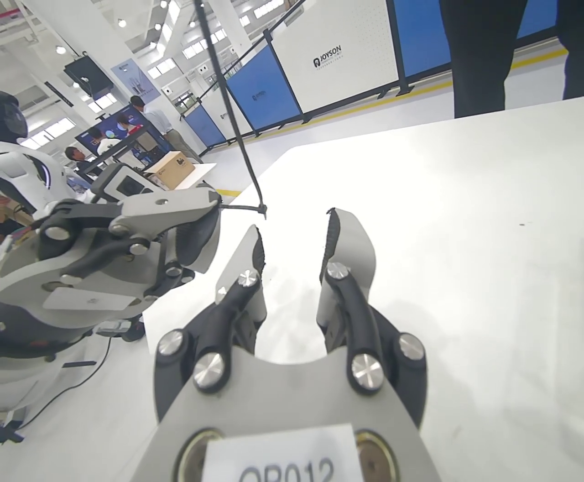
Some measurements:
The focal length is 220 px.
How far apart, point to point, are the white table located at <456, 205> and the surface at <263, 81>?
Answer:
3.41m
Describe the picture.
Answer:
A robot gripper reaches over a white table beside another gripper and a dark cable, with partition panels and people in a bright industrial hall behind.
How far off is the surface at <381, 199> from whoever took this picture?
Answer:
Somewhere near 0.30m.
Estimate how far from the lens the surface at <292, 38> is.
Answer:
2.23m or so.
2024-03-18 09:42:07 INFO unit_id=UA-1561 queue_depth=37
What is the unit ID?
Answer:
UA-1561
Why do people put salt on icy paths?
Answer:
Salt lowers the freezing point of water, which helps the ice melt.
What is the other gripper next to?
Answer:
The end of a black cable
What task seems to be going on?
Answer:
Possibly handling a black cable
